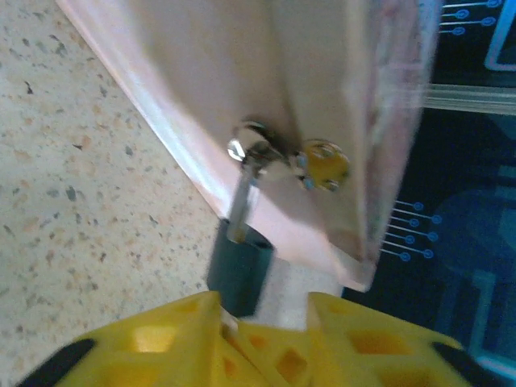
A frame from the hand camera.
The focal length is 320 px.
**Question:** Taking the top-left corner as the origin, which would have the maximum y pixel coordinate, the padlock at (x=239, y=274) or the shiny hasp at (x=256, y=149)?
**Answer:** the padlock

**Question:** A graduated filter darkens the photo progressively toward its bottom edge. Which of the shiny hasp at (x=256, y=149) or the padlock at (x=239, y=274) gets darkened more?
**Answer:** the padlock

